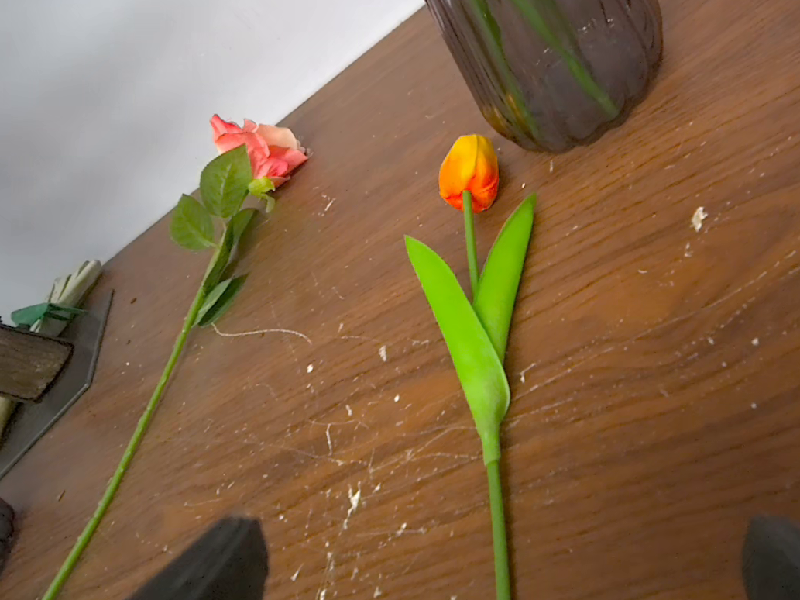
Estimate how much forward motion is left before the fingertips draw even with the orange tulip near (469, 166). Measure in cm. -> Still 20.9 cm.
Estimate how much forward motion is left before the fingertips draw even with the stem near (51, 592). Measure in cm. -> Still 14.9 cm.
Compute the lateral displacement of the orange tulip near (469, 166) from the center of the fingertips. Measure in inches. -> That's 0.4 in left.
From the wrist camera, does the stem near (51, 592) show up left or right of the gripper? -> left
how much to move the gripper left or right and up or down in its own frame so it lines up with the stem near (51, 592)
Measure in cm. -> It's 28.8 cm left and 25.1 cm down.
